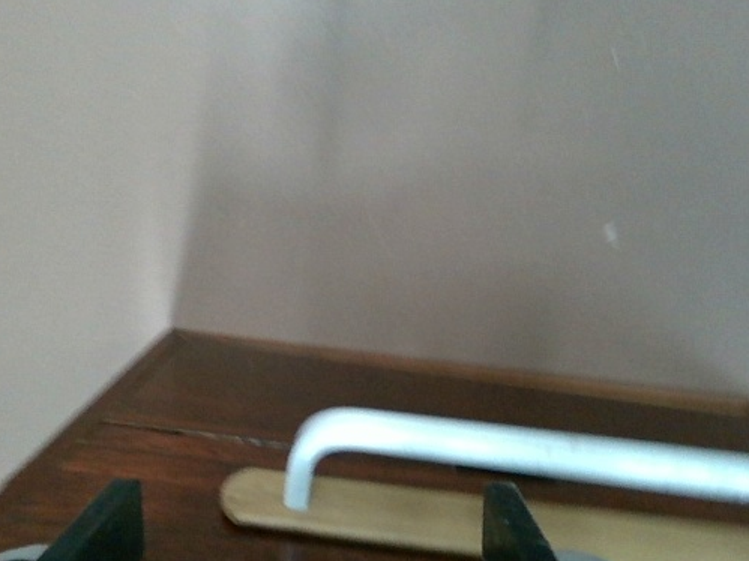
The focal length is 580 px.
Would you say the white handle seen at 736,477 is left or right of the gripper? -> Easy: right.
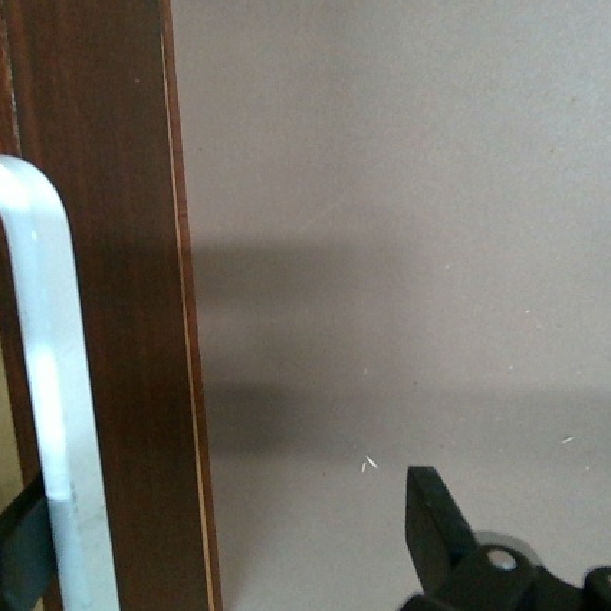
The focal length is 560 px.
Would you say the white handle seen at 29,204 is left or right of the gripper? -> Easy: left.
